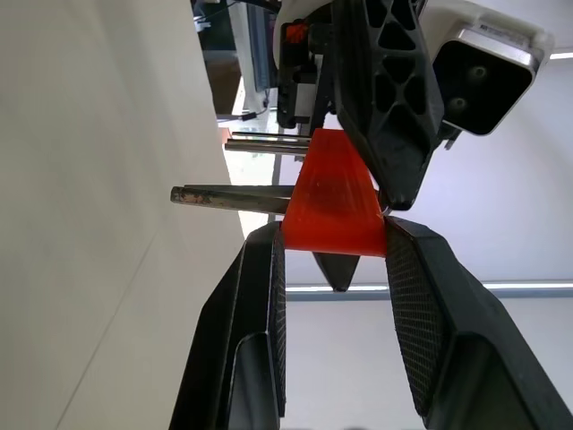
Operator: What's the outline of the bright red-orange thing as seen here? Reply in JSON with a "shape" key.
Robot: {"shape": "trapezoid"}
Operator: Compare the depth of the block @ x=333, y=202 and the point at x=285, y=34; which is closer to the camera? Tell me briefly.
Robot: Looks like the block @ x=333, y=202.
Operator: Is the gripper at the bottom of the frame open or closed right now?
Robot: It's partly open, with a gap between its two fingers.
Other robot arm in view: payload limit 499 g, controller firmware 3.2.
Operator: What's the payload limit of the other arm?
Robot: 499 g
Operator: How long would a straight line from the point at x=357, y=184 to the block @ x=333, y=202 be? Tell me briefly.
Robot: They're about 1.2 cm apart.
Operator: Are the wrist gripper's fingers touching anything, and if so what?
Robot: Yes, the fingertips are on either side of a red-orange block and appear to be gripping it.
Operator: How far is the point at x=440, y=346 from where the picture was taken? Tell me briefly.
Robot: It's 6.0 cm away.
